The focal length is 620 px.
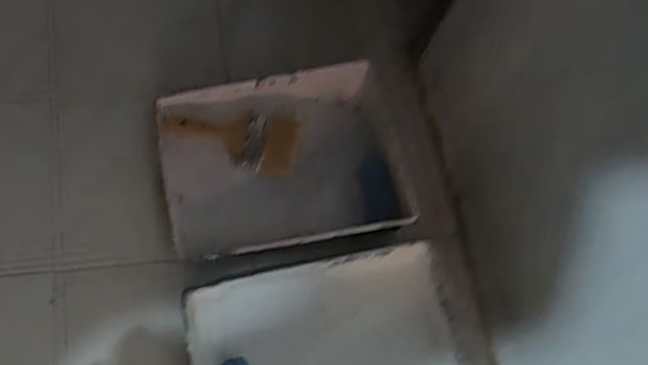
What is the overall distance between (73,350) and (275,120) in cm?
47.2

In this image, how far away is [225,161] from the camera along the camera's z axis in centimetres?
99.7

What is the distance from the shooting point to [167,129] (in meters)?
1.009

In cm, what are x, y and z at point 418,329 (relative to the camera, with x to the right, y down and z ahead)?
(13.3, 21.2, 91.5)

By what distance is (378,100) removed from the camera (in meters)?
1.139

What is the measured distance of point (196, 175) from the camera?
97.9 cm

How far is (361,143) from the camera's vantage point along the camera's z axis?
110.9 centimetres

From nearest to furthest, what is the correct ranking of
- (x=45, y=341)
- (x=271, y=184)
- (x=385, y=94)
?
1. (x=45, y=341)
2. (x=271, y=184)
3. (x=385, y=94)

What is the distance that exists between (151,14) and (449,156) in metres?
0.584

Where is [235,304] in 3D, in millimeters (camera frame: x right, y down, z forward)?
(-127, 175, 875)

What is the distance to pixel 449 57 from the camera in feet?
3.585

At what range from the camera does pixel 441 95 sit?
1118mm

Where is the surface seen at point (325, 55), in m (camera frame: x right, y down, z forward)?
(-0.003, -0.227, 1.153)

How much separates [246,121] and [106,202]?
267 millimetres

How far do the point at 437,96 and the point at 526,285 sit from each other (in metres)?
0.366

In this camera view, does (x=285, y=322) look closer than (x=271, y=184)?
Yes

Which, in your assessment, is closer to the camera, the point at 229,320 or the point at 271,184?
the point at 229,320

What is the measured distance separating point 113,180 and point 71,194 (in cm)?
7.2

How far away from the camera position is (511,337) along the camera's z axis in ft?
3.112

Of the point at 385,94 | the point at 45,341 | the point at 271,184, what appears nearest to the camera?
the point at 45,341

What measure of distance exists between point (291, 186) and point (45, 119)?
436 mm

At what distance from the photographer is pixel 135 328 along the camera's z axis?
0.854 meters

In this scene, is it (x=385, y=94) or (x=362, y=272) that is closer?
(x=362, y=272)
